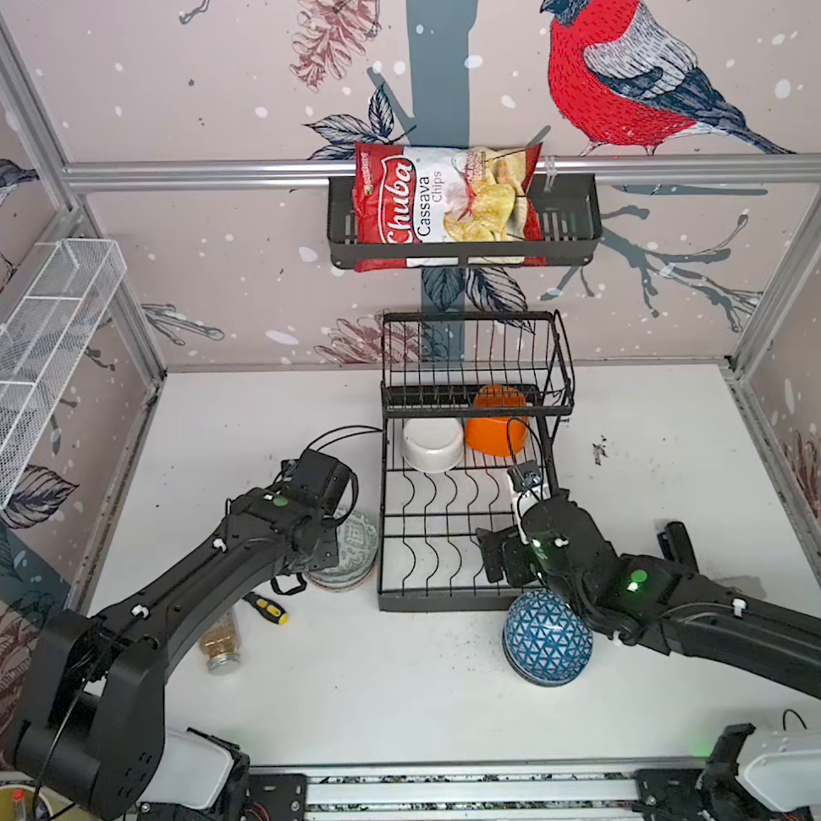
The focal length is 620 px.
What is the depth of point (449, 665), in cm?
86.3
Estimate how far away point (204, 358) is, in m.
1.263
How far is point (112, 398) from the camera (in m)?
1.153
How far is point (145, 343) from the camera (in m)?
1.208
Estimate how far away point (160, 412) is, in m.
1.175
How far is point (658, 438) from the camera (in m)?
1.116
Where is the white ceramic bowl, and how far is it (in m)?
(427, 443), 1.022 m
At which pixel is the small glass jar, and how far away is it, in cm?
(220, 643), 83.7 cm
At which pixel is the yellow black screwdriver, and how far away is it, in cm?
(266, 607), 89.4 cm
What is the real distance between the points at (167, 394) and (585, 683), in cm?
91.5
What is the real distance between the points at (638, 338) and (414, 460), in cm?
52.8
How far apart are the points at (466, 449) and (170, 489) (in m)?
0.518
